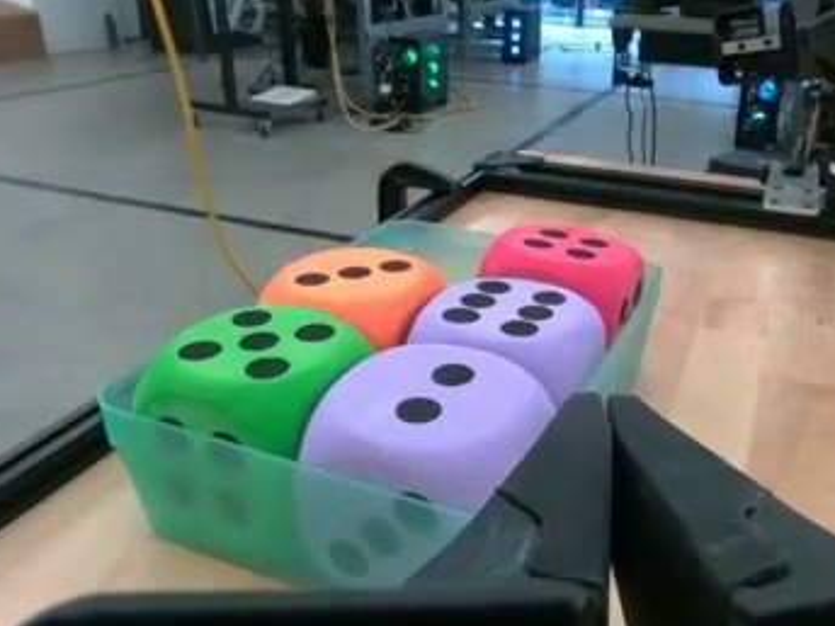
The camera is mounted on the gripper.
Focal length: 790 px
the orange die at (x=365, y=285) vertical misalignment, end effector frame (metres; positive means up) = -0.076
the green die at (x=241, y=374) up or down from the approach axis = down
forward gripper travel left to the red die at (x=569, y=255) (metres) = 0.304
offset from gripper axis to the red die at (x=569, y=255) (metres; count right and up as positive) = (0.009, -0.073)
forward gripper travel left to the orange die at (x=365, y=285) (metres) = 0.265
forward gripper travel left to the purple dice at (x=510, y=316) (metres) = 0.234
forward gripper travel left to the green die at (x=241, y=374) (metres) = 0.175
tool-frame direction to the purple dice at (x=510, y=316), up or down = down
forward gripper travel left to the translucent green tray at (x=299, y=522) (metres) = 0.152
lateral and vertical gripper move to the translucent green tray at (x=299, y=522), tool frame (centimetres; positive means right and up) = (-9.8, -13.1)
